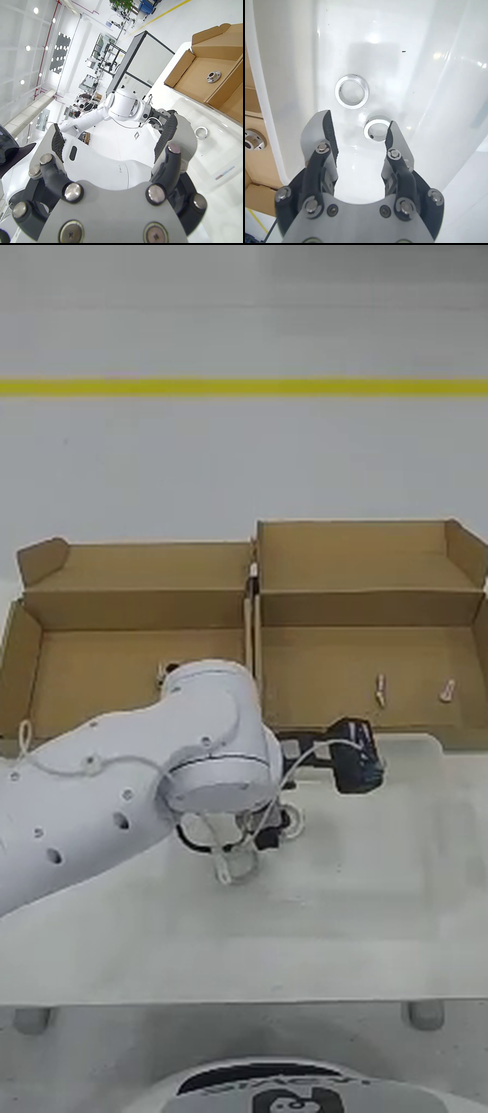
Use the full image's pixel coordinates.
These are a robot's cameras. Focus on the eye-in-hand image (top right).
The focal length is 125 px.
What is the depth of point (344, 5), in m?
0.139
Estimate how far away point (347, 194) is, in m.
0.329
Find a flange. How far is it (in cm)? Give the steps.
Position in the image: (251, 142)
Opposite edges: (254, 129), (254, 150)
Span in the image = 150 - 129 = 21 px
Actual span ≈ 4.4 cm
Depth = focal length · actual span / span in the image = 125 · 4.4 / 21 = 26.2 cm
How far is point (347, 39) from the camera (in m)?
0.157
